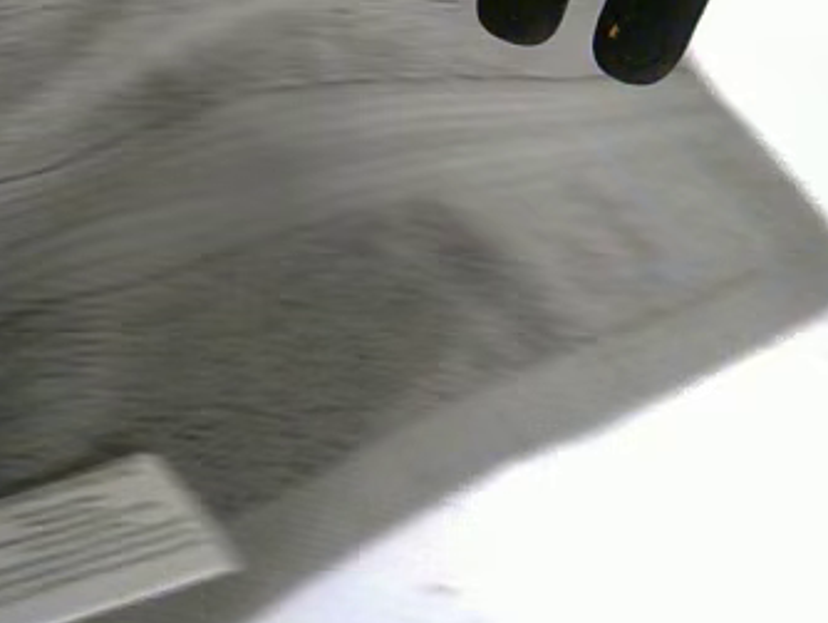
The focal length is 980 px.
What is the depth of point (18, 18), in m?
0.244
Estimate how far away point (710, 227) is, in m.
0.334
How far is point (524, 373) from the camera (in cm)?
25.1
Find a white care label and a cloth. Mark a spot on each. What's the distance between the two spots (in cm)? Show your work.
White care label: at (70, 549), depth ≈ 17.4 cm
Cloth: at (306, 264), depth ≈ 23.9 cm
Gap in the image plane ≈ 6.5 cm
Depth gap = 23.9 - 17.4 = 6.5 cm
Total distance = √(gap in the image plane² + depth gap²) = √(6.5² + 6.5²) = 9.2 cm
